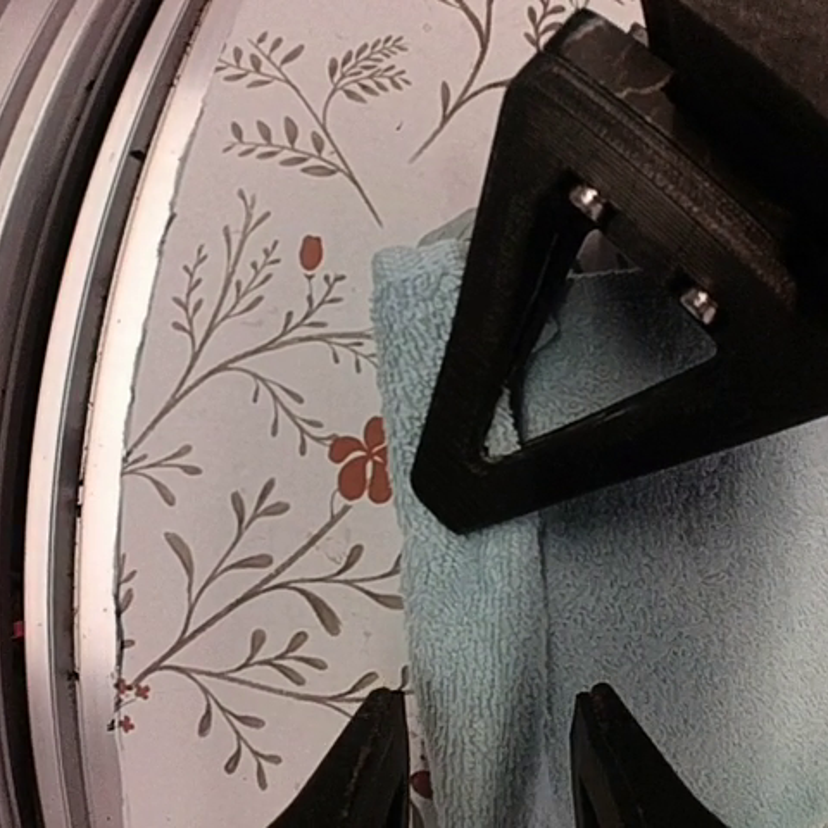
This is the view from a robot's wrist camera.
Query: From the fingertips, how far forward (along the gripper axis) is the towel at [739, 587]? Answer in mm. Roughly is fine.
Result: Estimated 38 millimeters.
Query: Is the gripper more to the left than the towel is?
Result: yep
